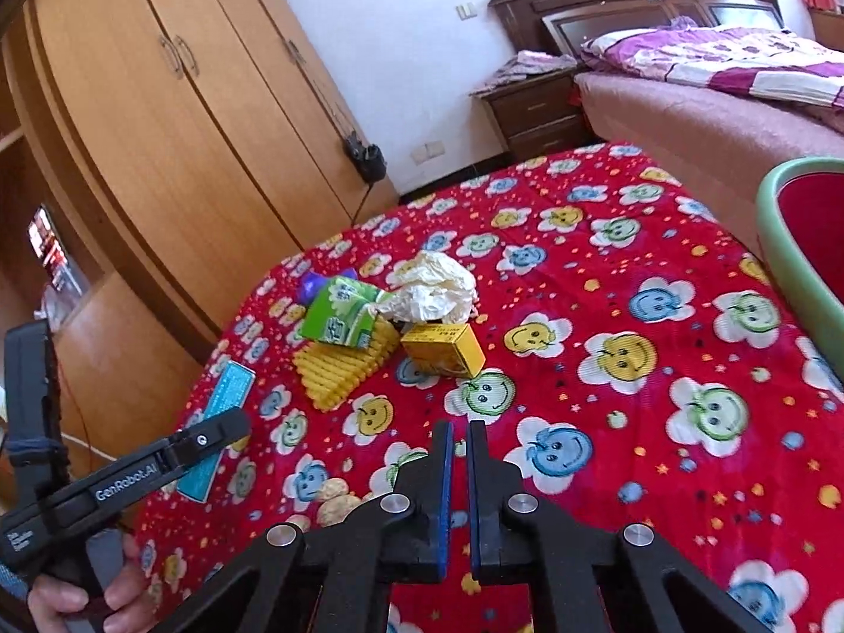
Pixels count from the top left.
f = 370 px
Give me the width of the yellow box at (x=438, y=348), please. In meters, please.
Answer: Looks like 0.029 m.
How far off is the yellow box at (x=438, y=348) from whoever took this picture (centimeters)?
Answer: 19.6 cm, roughly.
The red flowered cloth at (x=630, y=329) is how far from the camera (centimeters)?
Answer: Its depth is about 17.7 cm.
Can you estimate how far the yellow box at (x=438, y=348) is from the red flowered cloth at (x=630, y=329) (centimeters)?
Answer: Best guess: 10.2 cm.
